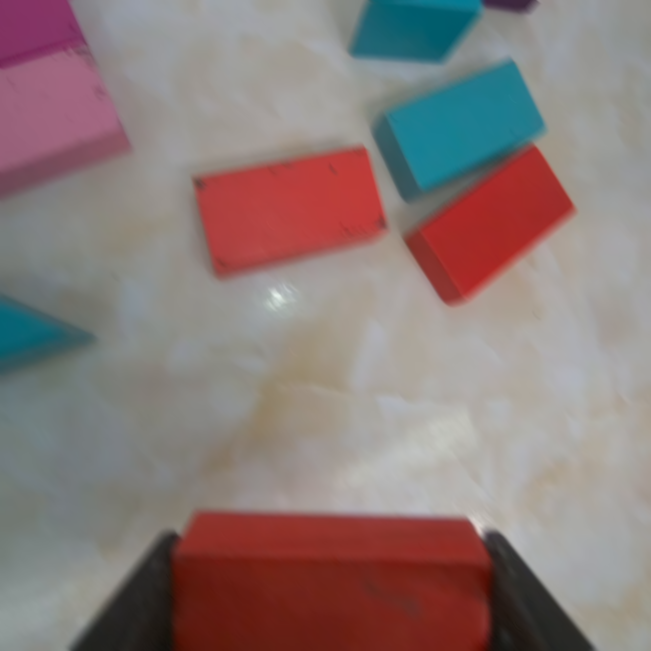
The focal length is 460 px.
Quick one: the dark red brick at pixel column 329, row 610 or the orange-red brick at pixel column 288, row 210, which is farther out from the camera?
Probably the orange-red brick.
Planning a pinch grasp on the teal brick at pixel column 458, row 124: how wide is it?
Looks like 30 millimetres.
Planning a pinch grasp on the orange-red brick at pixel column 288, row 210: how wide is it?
About 30 millimetres, judging by the image.
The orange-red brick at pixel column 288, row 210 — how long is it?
It comes to about 59 millimetres.
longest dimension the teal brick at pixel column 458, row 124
I make the teal brick at pixel column 458, row 124 about 63 millimetres.
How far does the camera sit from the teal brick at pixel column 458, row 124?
Around 166 millimetres.
